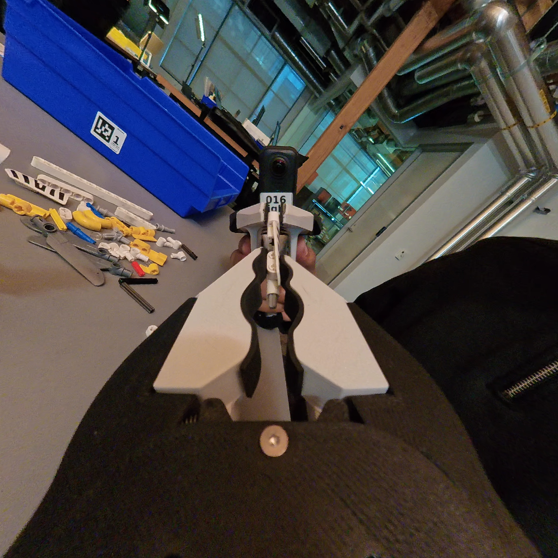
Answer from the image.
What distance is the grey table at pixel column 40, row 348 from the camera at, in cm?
11.8 centimetres

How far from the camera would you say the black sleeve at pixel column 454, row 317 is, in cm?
27.7 centimetres

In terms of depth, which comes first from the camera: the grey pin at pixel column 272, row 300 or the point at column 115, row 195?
the grey pin at pixel column 272, row 300

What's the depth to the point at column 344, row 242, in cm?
386.0 centimetres

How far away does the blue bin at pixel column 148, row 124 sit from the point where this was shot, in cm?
29.2 centimetres

